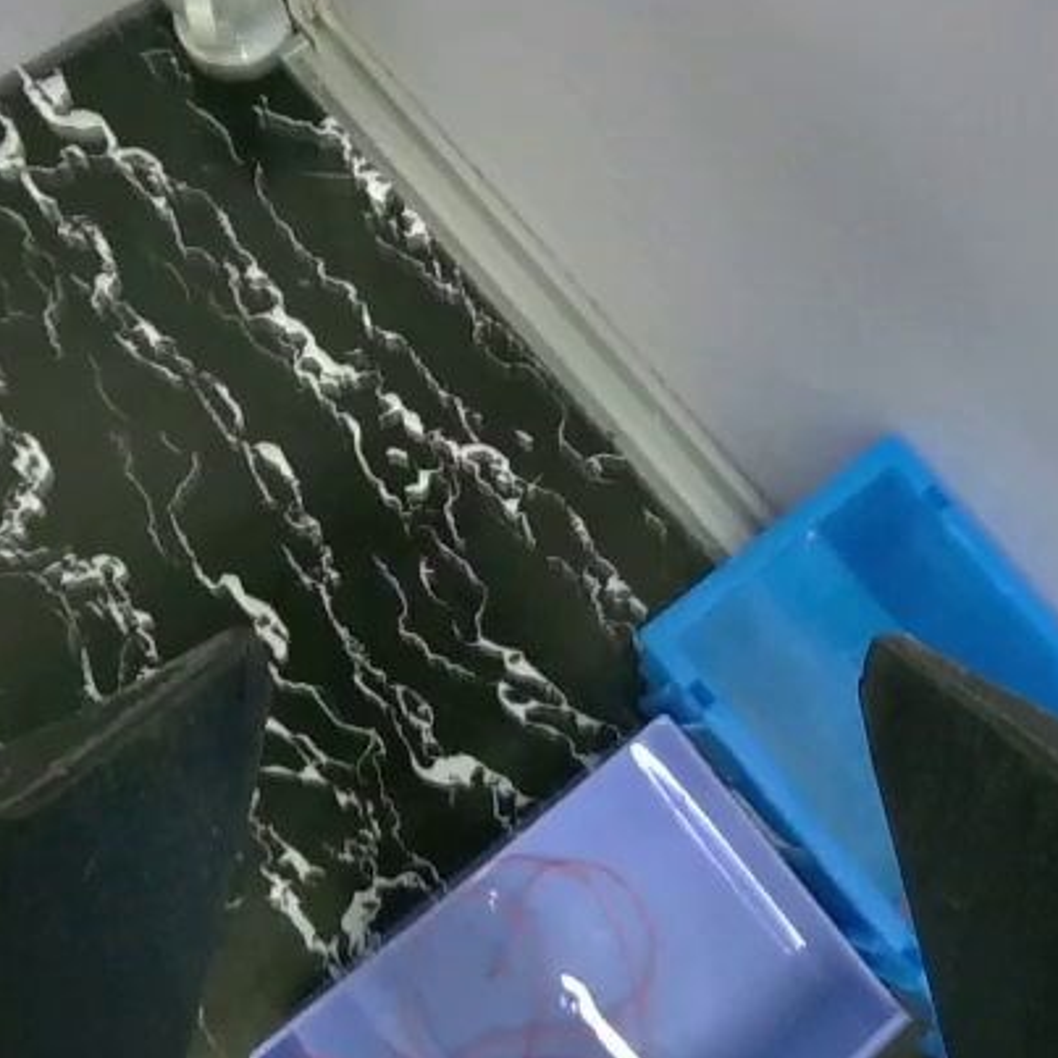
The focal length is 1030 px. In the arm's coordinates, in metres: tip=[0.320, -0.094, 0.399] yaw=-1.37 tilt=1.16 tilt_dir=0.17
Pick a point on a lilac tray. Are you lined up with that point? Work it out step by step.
Lilac tray: pixel (631, 975)
Where the gripper would land if it went straight down: (511, 779)
Error right in the picture ≈ 0.059 m
Error up in the picture ≈ -0.094 m
Picture right, in the arm's axes = (cos(yaw), sin(yaw)) = (cos(-1.37), sin(-1.37)) = (0.199, -0.980)
Picture up, in the arm's axes = (-sin(yaw), cos(yaw)) = (0.980, 0.199)
Move = error right × picture right + error up × picture up = 0.059 × (0.199, -0.980) + (-0.094) × (0.980, 0.199) = (-0.080, -0.077) m
Goal = tip + move = (0.320, -0.094) + (-0.080, -0.077) = (0.240, -0.171) m
Distance to move = √((-0.080)² + (-0.077)²) = 0.111 m
Lined up (within 0.02 m)? 0.111 ≥ 0.02, so no
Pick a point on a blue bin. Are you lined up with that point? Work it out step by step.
Blue bin: pixel (754, 660)
Where the gripper would land if it went straight down: (511, 779)
Error right in the picture ≈ 0.128 m
Error up in the picture ≈ 0.062 m
Picture right, in the arm's axes = (cos(yaw), sin(yaw)) = (cos(-1.37), sin(-1.37)) = (0.199, -0.980)
Picture up, in the arm's axes = (-sin(yaw), cos(yaw)) = (0.980, 0.199)
Move = error right × picture right + error up × picture up = 0.128 × (0.199, -0.980) + 0.062 × (0.980, 0.199) = (0.086, -0.113) m
Goal = tip + move = (0.320, -0.094) + (0.086, -0.113) = (0.406, -0.207) m
Distance to move = √(0.086² + (-0.113)²) = 0.142 m
Lined up (within 0.02 m)? 0.142 ≥ 0.02, so no
